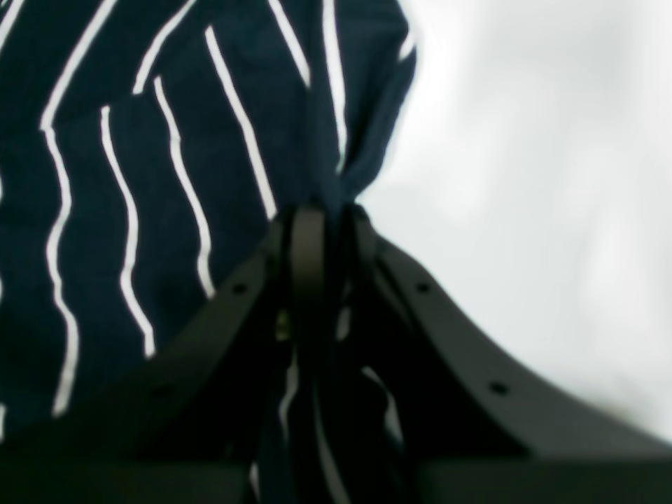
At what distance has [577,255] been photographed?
3.85 inches

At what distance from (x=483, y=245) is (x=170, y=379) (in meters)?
0.082

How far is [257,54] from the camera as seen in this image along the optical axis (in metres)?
0.130

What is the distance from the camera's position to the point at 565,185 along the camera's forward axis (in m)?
0.101

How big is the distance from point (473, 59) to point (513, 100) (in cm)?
1.7

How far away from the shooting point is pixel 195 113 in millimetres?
137

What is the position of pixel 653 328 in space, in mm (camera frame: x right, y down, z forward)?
(76, 18, 92)

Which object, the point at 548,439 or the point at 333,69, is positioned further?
the point at 333,69

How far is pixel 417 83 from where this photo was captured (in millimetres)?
112

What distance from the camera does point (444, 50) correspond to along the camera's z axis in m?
0.114

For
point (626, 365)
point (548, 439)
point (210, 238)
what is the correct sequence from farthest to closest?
1. point (210, 238)
2. point (626, 365)
3. point (548, 439)

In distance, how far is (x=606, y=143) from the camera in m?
0.100

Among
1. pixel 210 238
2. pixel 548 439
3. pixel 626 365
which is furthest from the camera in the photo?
pixel 210 238

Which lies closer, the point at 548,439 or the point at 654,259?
the point at 548,439

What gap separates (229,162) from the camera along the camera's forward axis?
0.132m

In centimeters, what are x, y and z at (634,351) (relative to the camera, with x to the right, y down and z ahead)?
(7.2, 2.4, 9.2)

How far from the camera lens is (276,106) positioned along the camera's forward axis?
12.7 centimetres

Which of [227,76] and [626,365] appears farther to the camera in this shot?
[227,76]

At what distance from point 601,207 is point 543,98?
0.109 feet

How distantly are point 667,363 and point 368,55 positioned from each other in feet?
0.364

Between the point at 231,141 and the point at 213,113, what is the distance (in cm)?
1.3

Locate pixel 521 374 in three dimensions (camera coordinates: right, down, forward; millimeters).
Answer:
(29, 19, 61)

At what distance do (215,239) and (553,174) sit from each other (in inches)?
4.08
